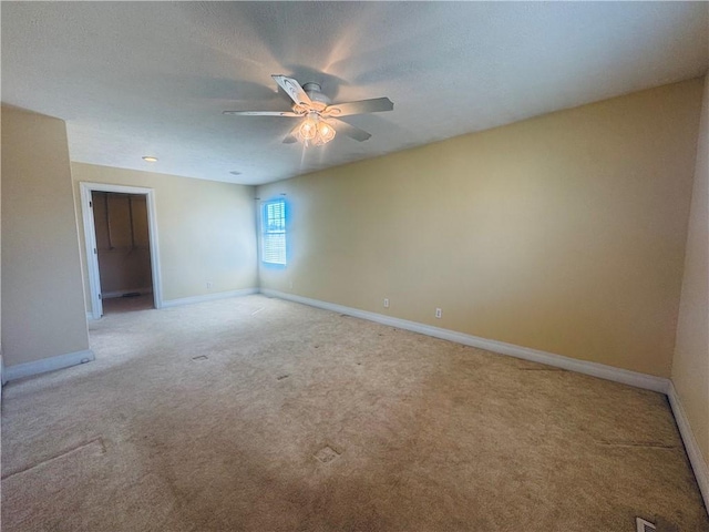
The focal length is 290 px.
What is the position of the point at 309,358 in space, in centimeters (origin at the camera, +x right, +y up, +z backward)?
(-48, -99, -310)

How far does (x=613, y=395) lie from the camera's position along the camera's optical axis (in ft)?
7.68

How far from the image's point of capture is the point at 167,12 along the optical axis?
1.45m

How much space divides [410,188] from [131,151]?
12.1 ft

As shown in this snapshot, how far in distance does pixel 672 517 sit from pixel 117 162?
6.49 meters

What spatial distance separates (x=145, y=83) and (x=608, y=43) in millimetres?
3049

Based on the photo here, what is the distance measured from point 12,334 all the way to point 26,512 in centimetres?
209

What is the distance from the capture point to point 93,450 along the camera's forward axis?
1.78 metres

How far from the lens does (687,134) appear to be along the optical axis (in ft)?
7.13

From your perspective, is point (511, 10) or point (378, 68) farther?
point (378, 68)

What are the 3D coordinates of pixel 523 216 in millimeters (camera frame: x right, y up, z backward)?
(1712, 500, -2947)

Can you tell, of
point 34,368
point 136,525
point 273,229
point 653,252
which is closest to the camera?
point 136,525

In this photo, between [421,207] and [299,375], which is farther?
[421,207]

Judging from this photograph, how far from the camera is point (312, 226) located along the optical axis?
522 cm

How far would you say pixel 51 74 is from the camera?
1.99 metres

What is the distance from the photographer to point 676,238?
7.39 feet

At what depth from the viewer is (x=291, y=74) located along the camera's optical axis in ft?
6.57

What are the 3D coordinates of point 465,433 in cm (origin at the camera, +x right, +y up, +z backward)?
(73, -111, -192)

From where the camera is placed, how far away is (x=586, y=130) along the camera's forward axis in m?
2.55

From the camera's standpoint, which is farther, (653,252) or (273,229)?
(273,229)

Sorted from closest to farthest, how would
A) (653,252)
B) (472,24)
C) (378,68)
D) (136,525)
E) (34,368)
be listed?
(136,525) < (472,24) < (378,68) < (653,252) < (34,368)

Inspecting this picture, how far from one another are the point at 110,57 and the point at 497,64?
2.46 m

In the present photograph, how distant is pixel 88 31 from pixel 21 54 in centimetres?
60
